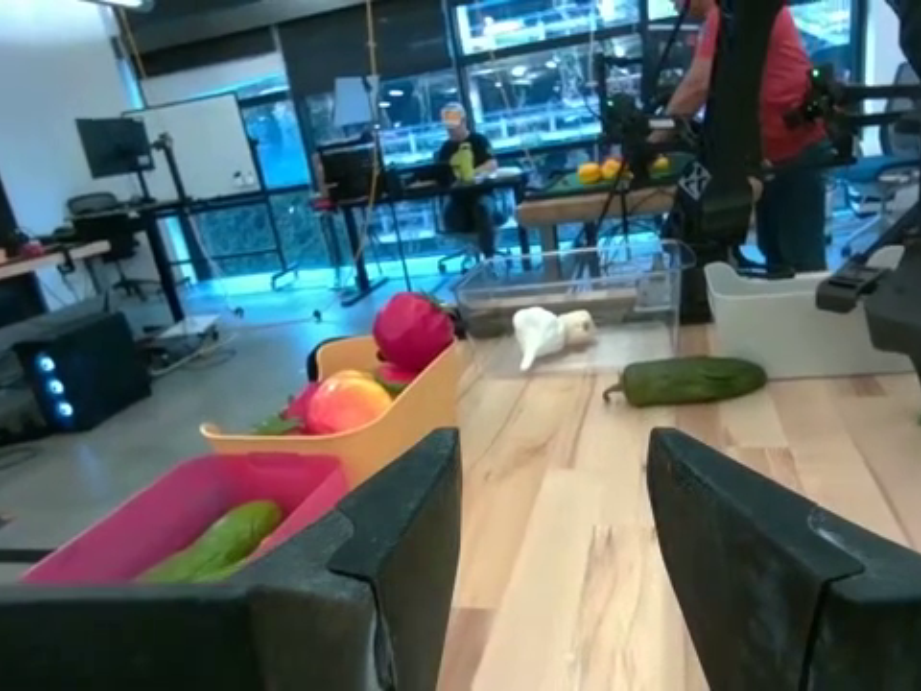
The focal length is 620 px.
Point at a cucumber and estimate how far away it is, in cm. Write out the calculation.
Pixel: (680, 381)
Endpoints: (616, 384), (763, 376)
Span in the image = sqrt((763 - 616)**2 + (384 - 376)**2) = 147 px
Real span ~ 12.7 cm
Distance = focal length * real span / span in the image = 620 * 12.7 / 147 = 53.6 cm
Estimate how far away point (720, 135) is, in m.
0.611
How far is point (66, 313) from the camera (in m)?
3.657
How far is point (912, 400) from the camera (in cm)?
48.3
